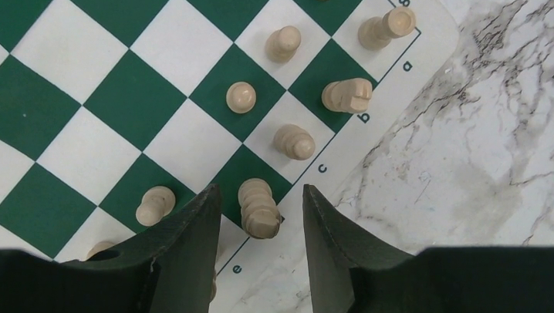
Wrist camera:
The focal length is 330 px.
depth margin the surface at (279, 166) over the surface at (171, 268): 11.1 centimetres
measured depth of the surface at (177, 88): 17.0 centimetres
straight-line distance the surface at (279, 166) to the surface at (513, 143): 14.7 centimetres
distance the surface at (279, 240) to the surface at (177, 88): 10.0 centimetres
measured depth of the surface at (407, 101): 18.8 centimetres
